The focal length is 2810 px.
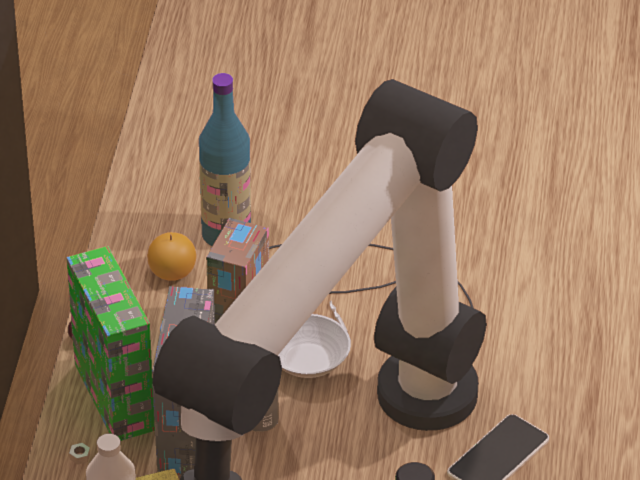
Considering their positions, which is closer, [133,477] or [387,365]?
[133,477]

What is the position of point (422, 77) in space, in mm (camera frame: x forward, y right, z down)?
(4549, 166, -263)

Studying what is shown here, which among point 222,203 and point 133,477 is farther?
point 222,203

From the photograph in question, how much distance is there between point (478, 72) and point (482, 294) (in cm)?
52.0

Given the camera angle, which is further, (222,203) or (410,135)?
(222,203)

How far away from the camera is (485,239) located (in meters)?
4.266

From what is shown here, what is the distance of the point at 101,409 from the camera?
156.39 inches

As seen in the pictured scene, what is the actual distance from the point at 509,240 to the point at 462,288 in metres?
0.133

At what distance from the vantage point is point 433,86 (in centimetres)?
453.2

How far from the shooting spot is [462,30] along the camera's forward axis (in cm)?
463.9

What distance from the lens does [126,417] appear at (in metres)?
3.928

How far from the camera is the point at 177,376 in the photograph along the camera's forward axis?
3436mm

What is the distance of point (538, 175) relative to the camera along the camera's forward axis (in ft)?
14.352

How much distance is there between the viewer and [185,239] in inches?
164.26

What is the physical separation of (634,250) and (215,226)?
0.634 meters

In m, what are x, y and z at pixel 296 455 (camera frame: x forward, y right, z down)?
(3.938, -0.033, 0.302)

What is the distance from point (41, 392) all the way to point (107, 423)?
1.369 meters
